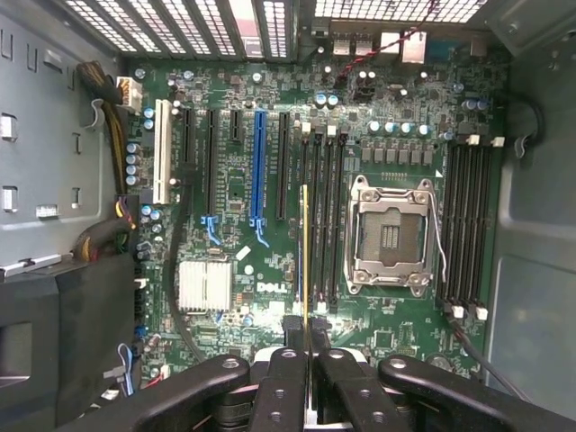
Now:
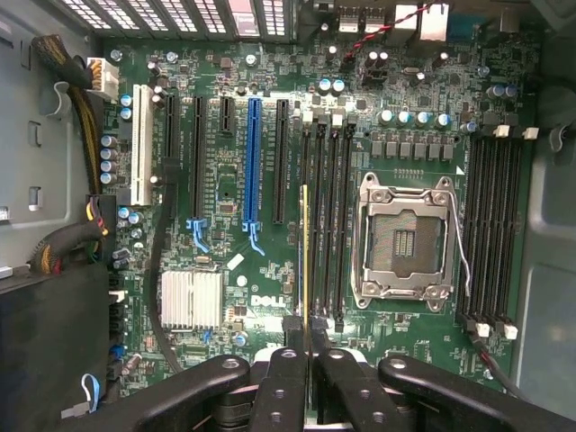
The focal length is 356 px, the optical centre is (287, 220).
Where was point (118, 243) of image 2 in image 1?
[141, 237]
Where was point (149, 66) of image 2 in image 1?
[169, 83]
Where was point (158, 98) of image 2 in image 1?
[177, 111]
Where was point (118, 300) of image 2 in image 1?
[141, 286]
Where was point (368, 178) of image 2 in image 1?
[359, 180]
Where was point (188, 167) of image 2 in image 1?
[202, 171]
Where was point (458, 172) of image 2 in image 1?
[437, 175]
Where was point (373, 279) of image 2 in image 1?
[363, 268]
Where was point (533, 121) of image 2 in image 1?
[501, 130]
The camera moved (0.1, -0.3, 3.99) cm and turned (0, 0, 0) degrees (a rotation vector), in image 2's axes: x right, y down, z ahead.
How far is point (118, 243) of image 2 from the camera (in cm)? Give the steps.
Same point in image 1: (141, 237)
Lens distortion: small
With the camera's turn undone = (141, 237) rotated by (0, 0, 0) degrees = (141, 237)
Shift in x = 141 - 118 = 23 px
Pixels from centre = 141 - 287 = -146 px
Depth = (focal length · move right - pixels from centre · move ahead) / shift = (356 · 0.1 - (-146) · 3.99) / 23 = (35.6 - (-582.54)) / 23 = 618.14 / 23 = 26.9 cm
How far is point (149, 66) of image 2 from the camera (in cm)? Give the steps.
Same point in image 1: (169, 83)
Lens distortion: small
With the camera's turn undone = (169, 83) rotated by (0, 0, 0) degrees = (169, 83)
Shift in x = 169 - 149 = 20 px
Pixels from centre = 169 - 287 = -118 px
Depth = (focal length · move right - pixels from centre · move ahead) / shift = (356 · 0.1 - (-118) · 3.99) / 20 = (35.6 - (-470.82)) / 20 = 506.42 / 20 = 25.3 cm
